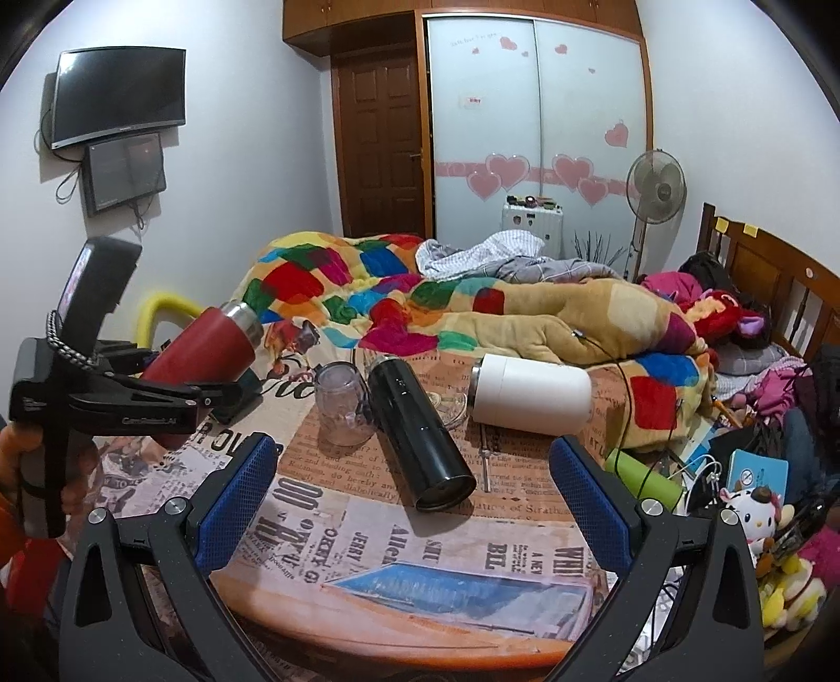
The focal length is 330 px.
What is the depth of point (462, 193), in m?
1.959
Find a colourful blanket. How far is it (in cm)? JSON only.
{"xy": [420, 299], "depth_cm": 86.3}
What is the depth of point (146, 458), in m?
0.420
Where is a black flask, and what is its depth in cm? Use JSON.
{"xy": [420, 436], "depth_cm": 31.0}
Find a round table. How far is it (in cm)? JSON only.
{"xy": [368, 604], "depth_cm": 21.9}
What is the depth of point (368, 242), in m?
1.175
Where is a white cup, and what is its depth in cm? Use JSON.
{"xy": [533, 394], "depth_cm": 32.7}
